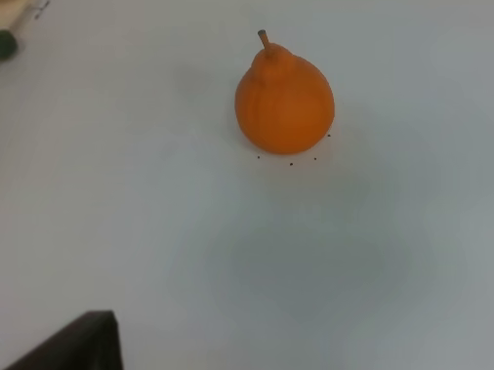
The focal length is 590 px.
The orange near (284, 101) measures 8.0cm across.
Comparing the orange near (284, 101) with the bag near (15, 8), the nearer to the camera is the orange.
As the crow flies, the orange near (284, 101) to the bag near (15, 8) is 33.0cm.
